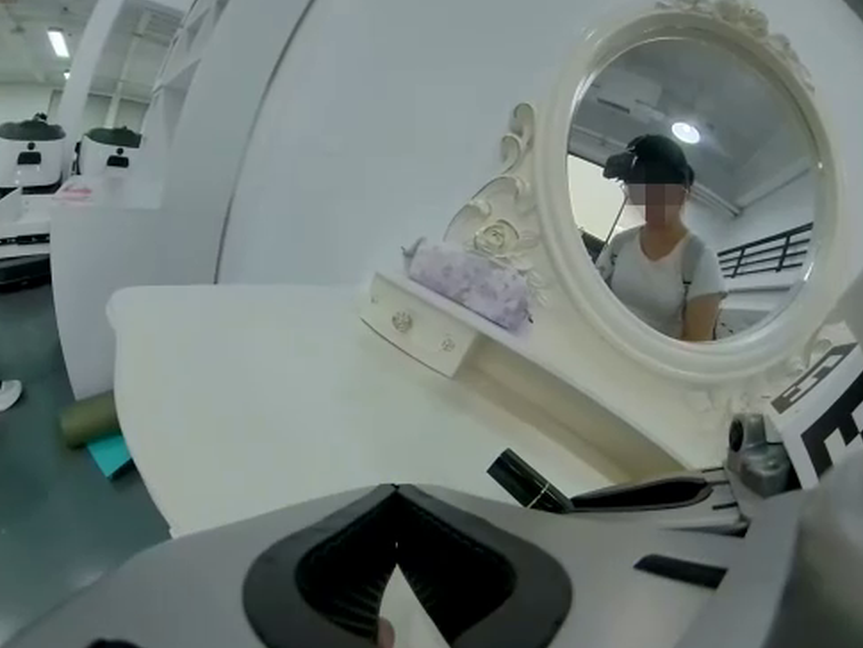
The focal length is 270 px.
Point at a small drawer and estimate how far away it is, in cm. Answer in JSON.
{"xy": [418, 331], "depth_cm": 34.2}
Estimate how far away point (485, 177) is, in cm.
36.2
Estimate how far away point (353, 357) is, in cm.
29.6
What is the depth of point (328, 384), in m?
0.237
